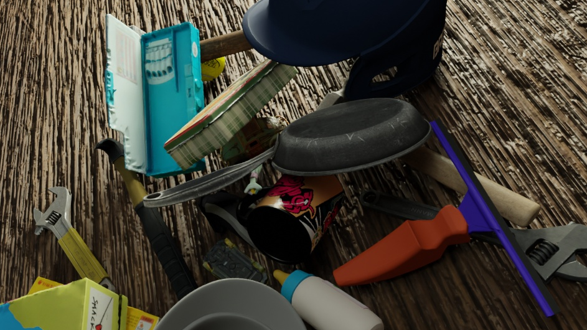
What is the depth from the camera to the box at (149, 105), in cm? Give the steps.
Edges: (153, 31), (155, 177)
True span parallel to the image plane ≈ 21.0 cm
Apparent span = sqrt((155 - 153)^2 + (177 - 31)^2) = 146 px
Focal length ≈ 570 px
Depth = focal length * true span / apparent span = 570 * 21.0 / 146 = 82.0 cm
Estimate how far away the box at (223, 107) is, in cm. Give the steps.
Edges: (177, 164), (289, 65)
True span parallel to the image plane ≈ 20.6 cm
Apparent span = sqrt((289 - 177)^2 + (164 - 65)^2) = 149 px
Depth = focal length * true span / apparent span = 570 * 20.6 / 149 = 78.8 cm
